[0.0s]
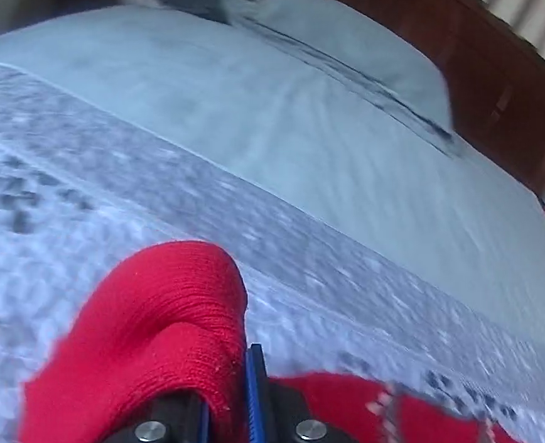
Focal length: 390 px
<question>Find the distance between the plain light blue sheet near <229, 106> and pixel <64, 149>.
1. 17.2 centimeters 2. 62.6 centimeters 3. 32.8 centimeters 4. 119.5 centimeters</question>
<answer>3.</answer>
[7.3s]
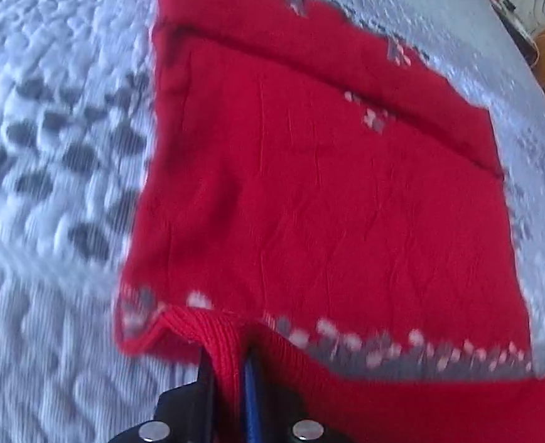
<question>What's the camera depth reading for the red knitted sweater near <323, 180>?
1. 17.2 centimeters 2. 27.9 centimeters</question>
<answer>2.</answer>
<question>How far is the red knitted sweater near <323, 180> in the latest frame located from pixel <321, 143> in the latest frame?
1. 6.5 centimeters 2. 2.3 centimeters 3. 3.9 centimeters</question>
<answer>3.</answer>
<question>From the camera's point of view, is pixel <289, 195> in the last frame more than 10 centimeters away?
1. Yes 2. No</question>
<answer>1.</answer>
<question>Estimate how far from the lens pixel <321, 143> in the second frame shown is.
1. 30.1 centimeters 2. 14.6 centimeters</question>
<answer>1.</answer>
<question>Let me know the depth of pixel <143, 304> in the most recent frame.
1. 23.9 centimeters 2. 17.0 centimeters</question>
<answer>2.</answer>
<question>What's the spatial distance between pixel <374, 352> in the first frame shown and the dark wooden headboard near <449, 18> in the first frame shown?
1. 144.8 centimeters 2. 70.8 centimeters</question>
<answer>1.</answer>
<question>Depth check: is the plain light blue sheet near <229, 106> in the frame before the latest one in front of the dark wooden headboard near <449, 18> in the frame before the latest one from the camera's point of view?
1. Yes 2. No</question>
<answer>1.</answer>
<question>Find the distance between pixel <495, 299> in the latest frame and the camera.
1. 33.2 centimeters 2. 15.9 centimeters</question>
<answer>1.</answer>
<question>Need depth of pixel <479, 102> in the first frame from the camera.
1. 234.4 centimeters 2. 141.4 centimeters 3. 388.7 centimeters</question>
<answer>2.</answer>
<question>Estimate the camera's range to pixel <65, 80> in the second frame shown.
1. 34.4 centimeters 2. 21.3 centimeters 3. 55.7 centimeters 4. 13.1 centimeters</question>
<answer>2.</answer>
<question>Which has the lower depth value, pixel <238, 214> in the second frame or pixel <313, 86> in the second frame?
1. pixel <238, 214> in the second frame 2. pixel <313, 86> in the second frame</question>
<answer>1.</answer>
